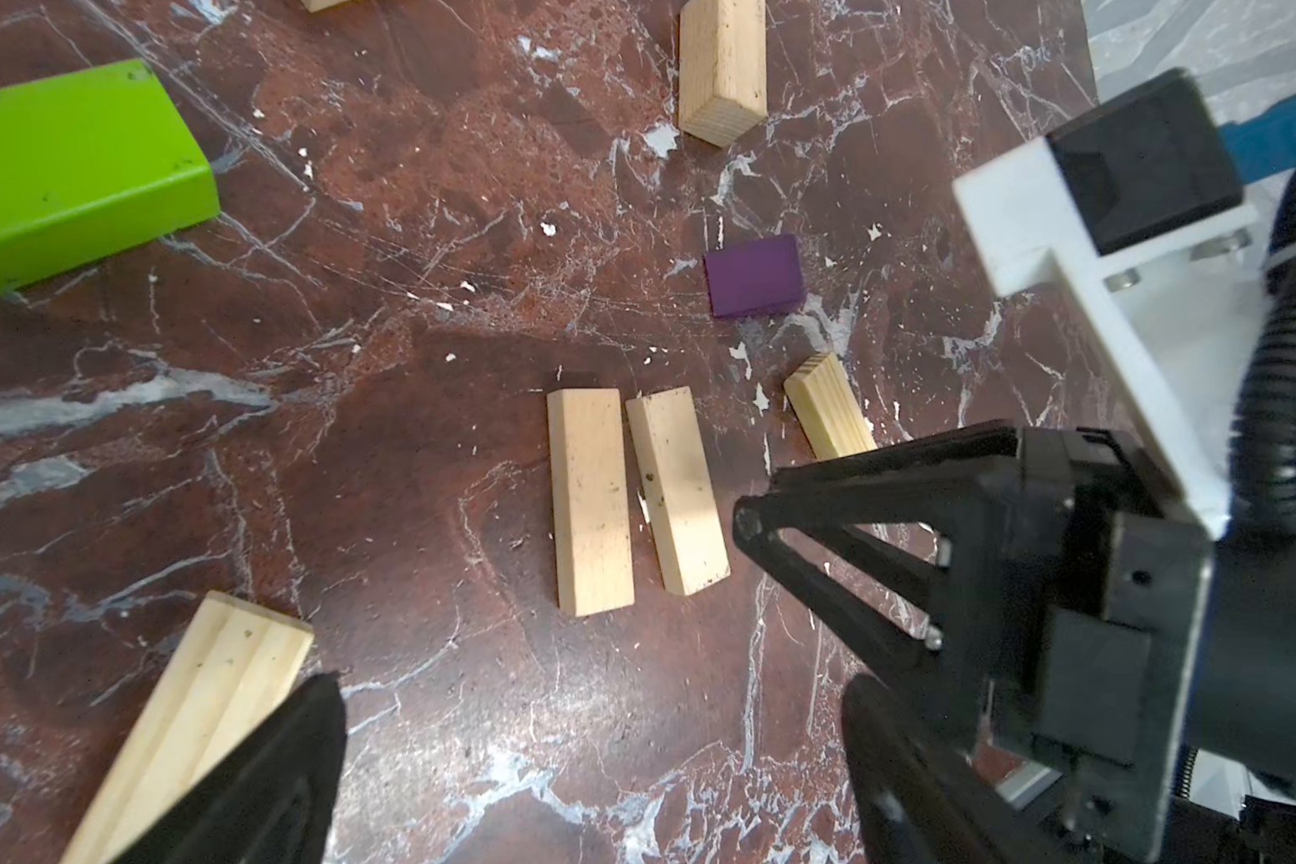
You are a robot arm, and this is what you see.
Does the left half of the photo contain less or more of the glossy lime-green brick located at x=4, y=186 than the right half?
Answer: More
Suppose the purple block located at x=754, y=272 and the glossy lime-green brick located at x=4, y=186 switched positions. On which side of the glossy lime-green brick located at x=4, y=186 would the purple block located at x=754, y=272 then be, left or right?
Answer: Left
